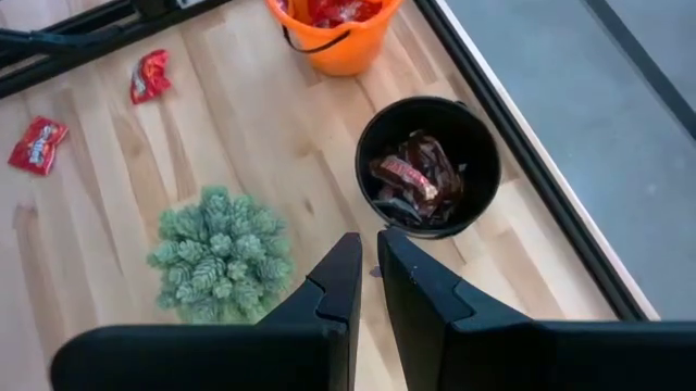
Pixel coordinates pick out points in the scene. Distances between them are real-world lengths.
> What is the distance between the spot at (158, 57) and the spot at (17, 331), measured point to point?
414 mm
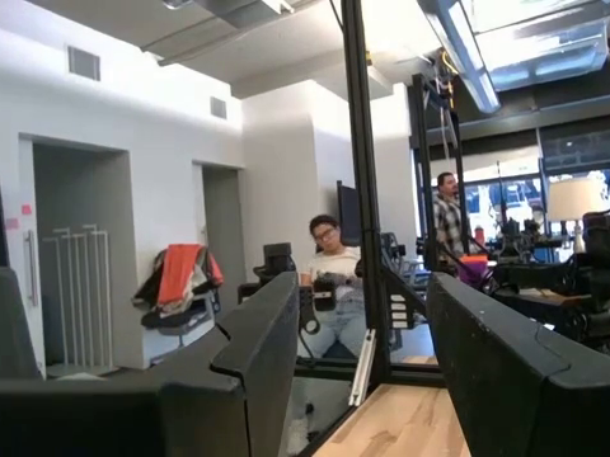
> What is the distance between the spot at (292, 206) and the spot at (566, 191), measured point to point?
3342 mm
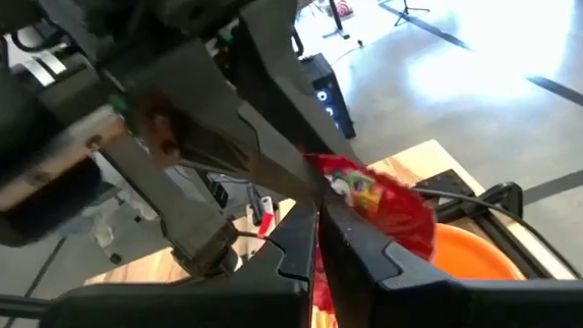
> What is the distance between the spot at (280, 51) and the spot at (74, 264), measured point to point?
2785 mm
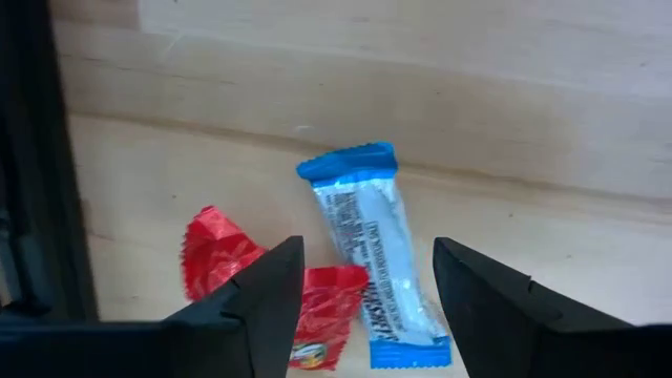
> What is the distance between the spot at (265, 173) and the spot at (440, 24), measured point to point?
78 mm
